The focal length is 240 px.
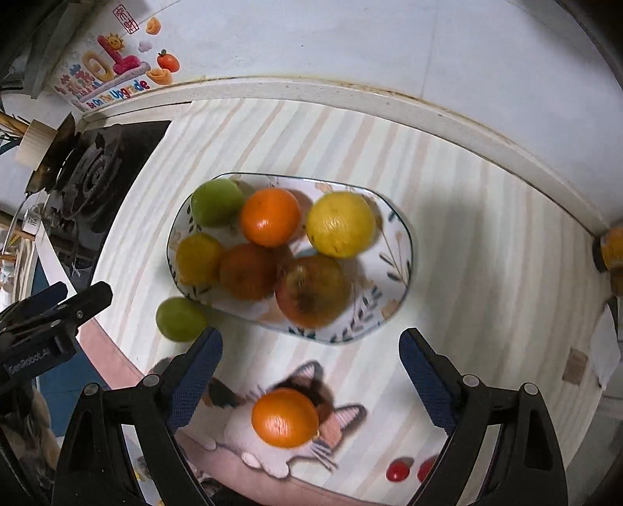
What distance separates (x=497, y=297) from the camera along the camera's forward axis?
21.4 centimetres

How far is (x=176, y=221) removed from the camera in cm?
26.7

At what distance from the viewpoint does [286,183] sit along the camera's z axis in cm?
25.7

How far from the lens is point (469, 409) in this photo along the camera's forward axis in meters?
0.05

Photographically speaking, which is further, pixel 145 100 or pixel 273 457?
pixel 145 100

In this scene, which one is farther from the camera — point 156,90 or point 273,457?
point 156,90

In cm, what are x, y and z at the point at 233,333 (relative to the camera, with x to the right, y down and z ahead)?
(-8.5, 7.7, 25.4)

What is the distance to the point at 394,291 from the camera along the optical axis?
215mm

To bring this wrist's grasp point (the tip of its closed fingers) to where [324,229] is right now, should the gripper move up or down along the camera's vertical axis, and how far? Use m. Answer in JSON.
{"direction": "up", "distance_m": 0.066}

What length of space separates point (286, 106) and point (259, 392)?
397 millimetres

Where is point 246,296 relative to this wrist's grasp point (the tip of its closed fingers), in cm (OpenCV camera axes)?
(-5.8, -0.8, 8.1)

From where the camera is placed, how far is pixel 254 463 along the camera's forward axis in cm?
21.3

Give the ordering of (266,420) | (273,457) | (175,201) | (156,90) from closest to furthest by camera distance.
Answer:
(266,420) → (273,457) → (175,201) → (156,90)

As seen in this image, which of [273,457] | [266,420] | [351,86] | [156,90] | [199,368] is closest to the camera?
[199,368]

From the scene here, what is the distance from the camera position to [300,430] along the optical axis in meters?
0.18

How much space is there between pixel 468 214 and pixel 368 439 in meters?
0.28

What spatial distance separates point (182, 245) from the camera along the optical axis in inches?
8.81

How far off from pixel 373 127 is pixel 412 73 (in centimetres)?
10.1

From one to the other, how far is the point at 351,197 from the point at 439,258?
123mm

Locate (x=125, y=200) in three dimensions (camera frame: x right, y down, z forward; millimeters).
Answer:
(-344, -120, 340)

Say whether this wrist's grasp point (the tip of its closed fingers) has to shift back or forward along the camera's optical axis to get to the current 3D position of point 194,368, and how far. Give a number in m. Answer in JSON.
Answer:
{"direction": "back", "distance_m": 0.048}

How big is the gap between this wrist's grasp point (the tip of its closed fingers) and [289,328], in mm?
95

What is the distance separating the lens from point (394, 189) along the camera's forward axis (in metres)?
0.26

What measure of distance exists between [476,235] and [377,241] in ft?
0.42

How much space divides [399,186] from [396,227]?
0.07 m

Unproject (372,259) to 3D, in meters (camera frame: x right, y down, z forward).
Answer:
(0.063, -0.005, 0.239)

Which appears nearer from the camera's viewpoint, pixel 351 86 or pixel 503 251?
pixel 503 251
